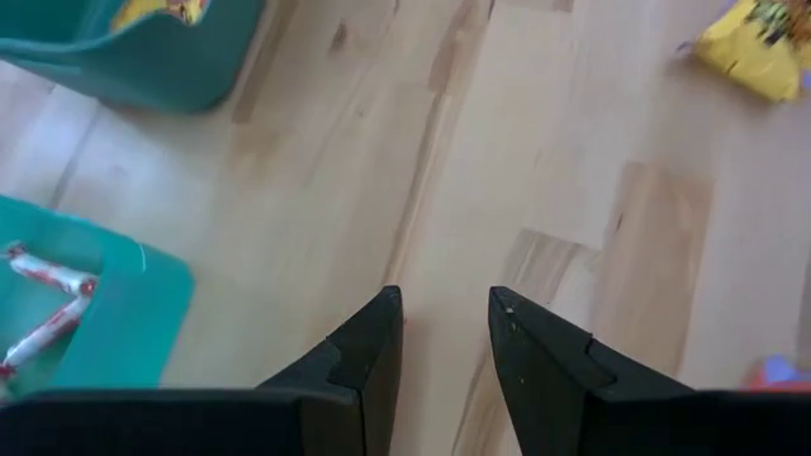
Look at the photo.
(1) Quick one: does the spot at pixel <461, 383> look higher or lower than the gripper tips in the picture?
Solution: lower
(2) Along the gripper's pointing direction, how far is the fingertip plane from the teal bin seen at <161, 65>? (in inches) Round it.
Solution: 4in
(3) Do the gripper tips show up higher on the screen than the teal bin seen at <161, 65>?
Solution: no
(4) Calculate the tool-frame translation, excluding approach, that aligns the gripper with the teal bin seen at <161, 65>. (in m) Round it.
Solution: 0.13m left, 0.06m up
